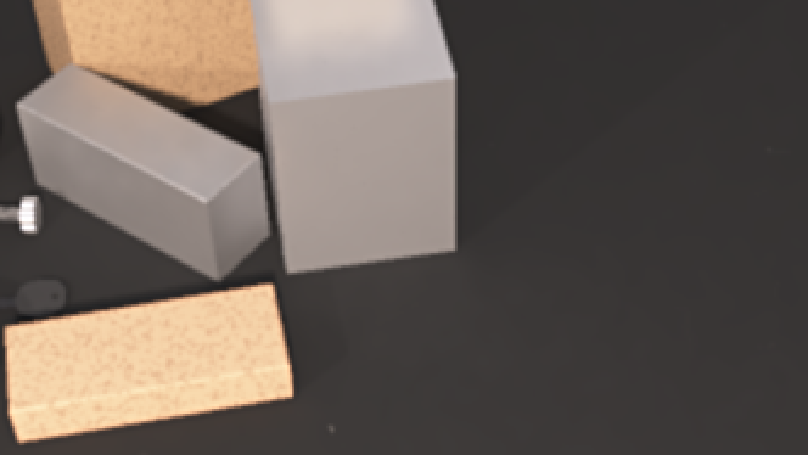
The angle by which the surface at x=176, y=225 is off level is 90°.
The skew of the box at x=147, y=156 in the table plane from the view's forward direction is 53°.
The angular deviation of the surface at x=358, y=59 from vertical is 90°.
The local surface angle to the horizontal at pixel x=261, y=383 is 88°.
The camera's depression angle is 45°.
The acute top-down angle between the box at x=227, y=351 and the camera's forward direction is 80°.
